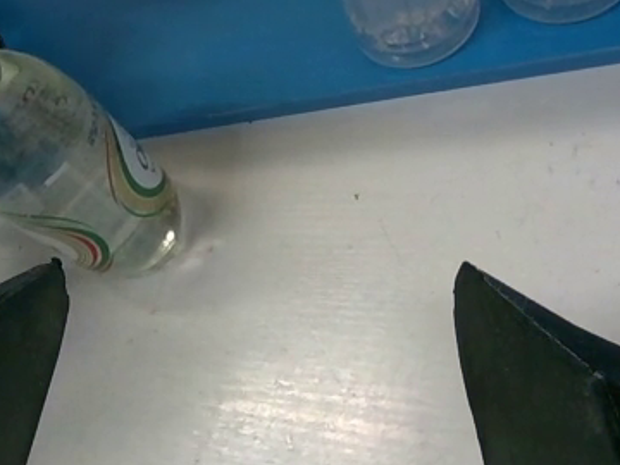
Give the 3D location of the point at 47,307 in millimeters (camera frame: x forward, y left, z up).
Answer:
(137, 54, -15)

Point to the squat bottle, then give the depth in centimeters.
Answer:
[66, 155], 26.3 centimeters

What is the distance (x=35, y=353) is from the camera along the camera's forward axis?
0.131 m

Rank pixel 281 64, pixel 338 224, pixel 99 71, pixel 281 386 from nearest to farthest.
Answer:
1. pixel 281 386
2. pixel 338 224
3. pixel 281 64
4. pixel 99 71

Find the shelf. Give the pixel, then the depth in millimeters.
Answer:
[216,11], 401 millimeters

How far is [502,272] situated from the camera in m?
0.295

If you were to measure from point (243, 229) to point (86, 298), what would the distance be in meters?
0.093

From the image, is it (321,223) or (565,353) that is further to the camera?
(321,223)

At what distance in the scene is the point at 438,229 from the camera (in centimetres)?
31.2

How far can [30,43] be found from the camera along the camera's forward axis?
1.456 feet

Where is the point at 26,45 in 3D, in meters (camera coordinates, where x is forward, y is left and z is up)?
(0.444, 0.193, 0.127)

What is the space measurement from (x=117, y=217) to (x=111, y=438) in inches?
4.19

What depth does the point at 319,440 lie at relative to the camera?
290 millimetres

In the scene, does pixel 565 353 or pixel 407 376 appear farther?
pixel 407 376

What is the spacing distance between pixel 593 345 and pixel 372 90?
0.260 metres

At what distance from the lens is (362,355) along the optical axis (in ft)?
0.981

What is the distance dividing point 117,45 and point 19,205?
0.600ft

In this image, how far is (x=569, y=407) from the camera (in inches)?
3.53

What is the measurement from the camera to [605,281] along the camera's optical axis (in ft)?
0.921
